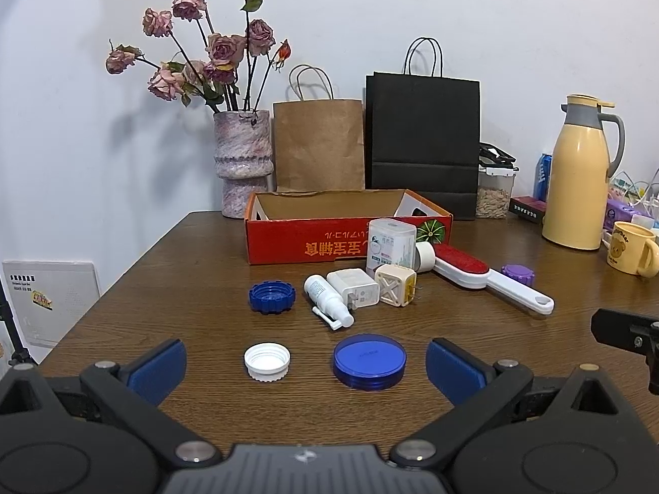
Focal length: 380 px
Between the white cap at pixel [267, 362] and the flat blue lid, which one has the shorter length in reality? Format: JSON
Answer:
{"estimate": "white cap"}
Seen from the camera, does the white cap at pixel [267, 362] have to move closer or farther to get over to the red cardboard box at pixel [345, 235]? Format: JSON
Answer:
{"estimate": "farther"}
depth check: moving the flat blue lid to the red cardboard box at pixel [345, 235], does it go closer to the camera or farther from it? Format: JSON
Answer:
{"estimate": "farther"}
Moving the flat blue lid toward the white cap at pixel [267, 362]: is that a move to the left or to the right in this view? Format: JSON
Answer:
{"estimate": "left"}
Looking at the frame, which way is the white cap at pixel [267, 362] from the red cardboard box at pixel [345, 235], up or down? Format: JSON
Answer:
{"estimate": "down"}
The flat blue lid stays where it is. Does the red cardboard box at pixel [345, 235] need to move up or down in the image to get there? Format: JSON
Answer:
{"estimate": "down"}
